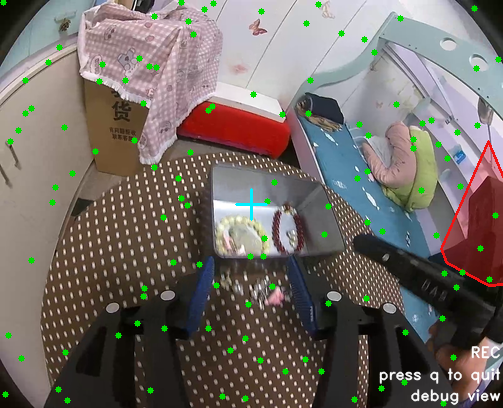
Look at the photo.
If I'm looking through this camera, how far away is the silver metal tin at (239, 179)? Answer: 211 mm
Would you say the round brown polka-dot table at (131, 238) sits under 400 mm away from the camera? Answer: yes
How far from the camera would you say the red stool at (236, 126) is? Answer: 1194 mm
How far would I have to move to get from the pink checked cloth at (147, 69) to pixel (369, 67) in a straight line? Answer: 1593 mm
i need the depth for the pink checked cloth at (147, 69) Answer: 459 mm
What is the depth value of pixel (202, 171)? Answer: 264 mm
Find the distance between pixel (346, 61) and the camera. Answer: 1041 mm
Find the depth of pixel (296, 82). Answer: 1245 mm
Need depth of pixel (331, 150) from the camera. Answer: 1143 mm
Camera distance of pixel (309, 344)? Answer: 185 mm
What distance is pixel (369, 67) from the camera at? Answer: 1033 mm
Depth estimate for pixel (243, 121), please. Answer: 1177 mm
